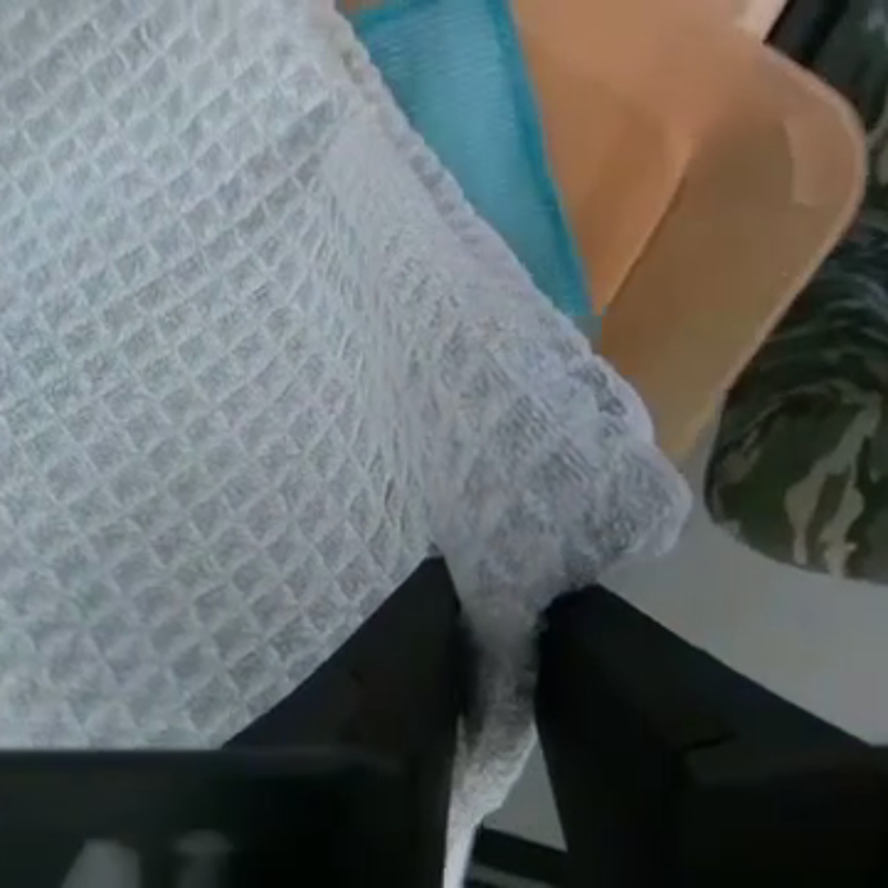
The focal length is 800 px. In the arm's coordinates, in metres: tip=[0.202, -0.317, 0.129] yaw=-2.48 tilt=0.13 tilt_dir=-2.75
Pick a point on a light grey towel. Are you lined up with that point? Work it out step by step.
Light grey towel: pixel (99, 358)
Where the gripper would land: (485, 591)
Offset right in the picture ≈ -0.062 m
Offset up in the picture ≈ 0.019 m
Picture right, in the arm's axes = (cos(yaw), sin(yaw)) = (cos(-2.48), sin(-2.48)) = (-0.789, -0.614)
Picture up, in the arm's axes = (-sin(yaw), cos(yaw)) = (0.614, -0.789)
Move = offset right × picture right + offset up × picture up = -0.062 × (-0.789, -0.614) + 0.019 × (0.614, -0.789) = (0.061, 0.023) m
Goal = tip + move = (0.202, -0.317) + (0.061, 0.023) = (0.263, -0.294) m
Length of the move = √(0.061² + 0.023²) = 0.065 m
Lined up (within 0.02 m)? 0.065 ≥ 0.02, so no
